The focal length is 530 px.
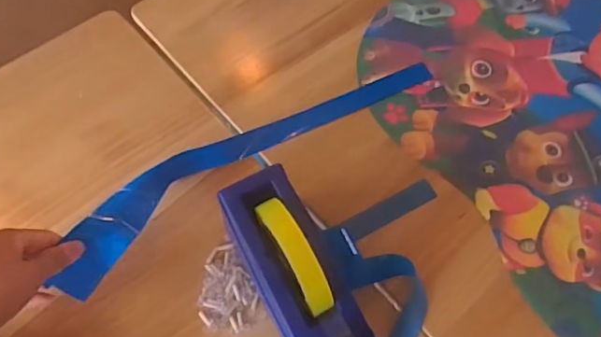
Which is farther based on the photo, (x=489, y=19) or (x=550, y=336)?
(x=489, y=19)

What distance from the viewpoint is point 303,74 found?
0.659 metres

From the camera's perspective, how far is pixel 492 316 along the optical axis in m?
0.515

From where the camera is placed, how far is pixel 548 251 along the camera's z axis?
0.547 m

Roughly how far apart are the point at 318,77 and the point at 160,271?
0.290 m

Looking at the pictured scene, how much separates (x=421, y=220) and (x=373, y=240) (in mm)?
59

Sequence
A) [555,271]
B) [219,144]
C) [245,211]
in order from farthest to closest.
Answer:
[219,144]
[555,271]
[245,211]

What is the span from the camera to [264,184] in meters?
0.484

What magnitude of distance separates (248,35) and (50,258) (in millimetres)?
358

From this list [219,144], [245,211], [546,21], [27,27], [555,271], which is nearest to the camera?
[245,211]

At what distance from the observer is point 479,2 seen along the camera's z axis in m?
0.716

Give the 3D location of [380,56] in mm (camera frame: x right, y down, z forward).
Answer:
(102, -142, 672)

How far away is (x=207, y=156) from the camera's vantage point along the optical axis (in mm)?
603

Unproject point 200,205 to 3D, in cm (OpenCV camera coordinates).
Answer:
(-10.7, 4.0, 58.0)

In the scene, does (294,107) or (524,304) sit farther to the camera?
(294,107)

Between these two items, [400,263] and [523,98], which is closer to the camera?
[400,263]

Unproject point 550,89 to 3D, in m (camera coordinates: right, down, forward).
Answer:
(0.310, -0.099, 0.647)

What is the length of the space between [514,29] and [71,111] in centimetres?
56.8

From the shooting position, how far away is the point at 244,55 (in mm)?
673

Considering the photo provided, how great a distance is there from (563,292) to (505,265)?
0.062 m

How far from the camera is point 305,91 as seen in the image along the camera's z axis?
64.5cm

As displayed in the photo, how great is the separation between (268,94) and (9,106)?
0.300m

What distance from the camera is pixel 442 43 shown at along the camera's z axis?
0.679 meters
